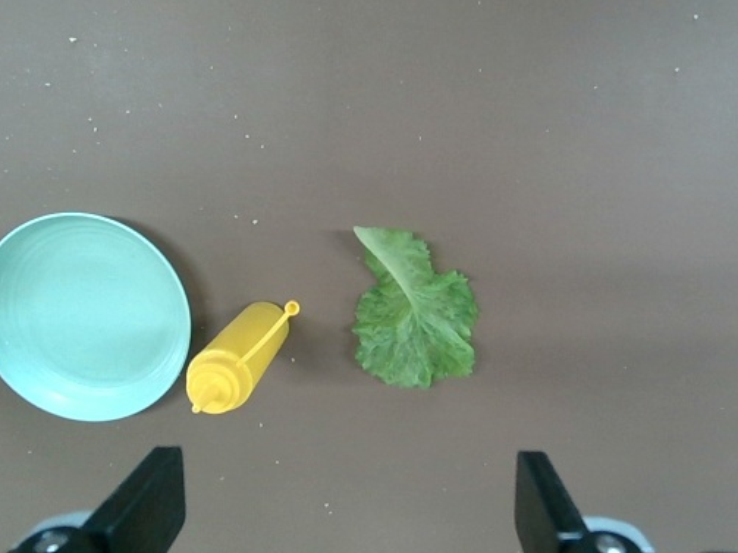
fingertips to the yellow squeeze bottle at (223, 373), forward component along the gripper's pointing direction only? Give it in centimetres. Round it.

22 centimetres

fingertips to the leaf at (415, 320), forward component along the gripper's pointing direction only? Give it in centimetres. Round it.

36 centimetres

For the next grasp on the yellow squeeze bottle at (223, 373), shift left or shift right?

left

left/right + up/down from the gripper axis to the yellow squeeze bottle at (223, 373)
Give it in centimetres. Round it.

left: 10 centimetres; down: 5 centimetres

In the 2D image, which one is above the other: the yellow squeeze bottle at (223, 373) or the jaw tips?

the yellow squeeze bottle at (223, 373)

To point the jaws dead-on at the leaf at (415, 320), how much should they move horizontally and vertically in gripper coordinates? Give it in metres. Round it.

right: 0.04 metres; down: 0.04 metres

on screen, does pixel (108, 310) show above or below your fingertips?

above

